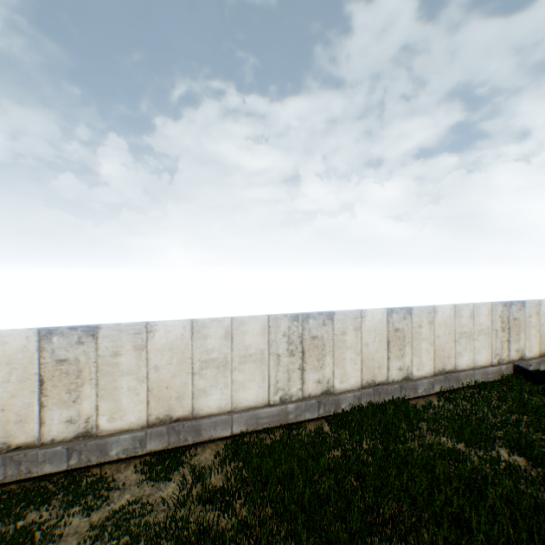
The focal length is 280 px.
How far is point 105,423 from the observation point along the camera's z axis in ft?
24.3

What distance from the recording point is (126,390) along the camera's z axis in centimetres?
758

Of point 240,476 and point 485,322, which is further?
point 485,322

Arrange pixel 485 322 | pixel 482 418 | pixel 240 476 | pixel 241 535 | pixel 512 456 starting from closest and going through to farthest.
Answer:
pixel 241 535 < pixel 240 476 < pixel 512 456 < pixel 482 418 < pixel 485 322

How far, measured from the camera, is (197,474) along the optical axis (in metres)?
6.57

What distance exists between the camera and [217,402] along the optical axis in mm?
8461

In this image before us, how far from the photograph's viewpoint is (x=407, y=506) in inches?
224

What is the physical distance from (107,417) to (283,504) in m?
5.01

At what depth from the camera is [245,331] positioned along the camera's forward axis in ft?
28.8

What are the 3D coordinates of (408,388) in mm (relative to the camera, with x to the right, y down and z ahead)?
(5452, 4731, 11118)

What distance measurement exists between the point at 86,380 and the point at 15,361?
1.65 metres

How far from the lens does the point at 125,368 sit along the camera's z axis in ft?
24.9

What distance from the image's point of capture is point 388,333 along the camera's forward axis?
1082 centimetres

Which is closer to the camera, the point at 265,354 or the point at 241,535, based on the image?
the point at 241,535

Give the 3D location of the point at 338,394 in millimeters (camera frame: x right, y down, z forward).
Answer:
(2378, 4441, 9980)

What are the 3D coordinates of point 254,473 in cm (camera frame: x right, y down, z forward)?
(-44, 500, 681)

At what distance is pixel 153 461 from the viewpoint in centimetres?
737

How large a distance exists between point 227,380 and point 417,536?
18.2ft

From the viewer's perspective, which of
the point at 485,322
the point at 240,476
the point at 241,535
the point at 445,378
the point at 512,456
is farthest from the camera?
the point at 485,322

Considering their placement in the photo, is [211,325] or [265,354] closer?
[211,325]

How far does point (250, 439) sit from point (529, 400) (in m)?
10.6

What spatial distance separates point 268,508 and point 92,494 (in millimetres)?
4276

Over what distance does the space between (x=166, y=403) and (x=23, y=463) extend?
3405 millimetres
